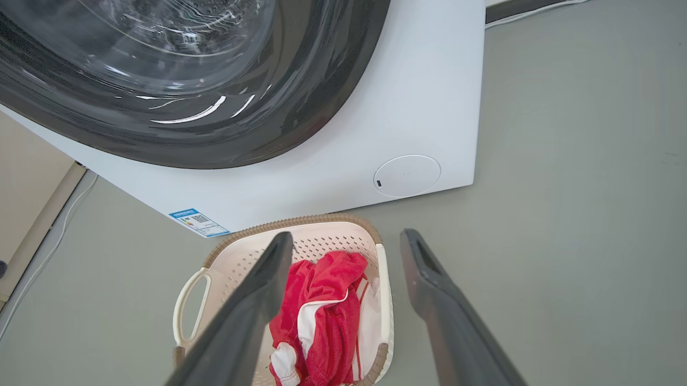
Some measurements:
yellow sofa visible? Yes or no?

no

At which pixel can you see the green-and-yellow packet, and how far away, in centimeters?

not in this picture

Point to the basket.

x=299, y=220

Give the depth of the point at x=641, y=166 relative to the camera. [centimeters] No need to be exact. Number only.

39

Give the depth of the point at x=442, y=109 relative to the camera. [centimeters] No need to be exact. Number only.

35

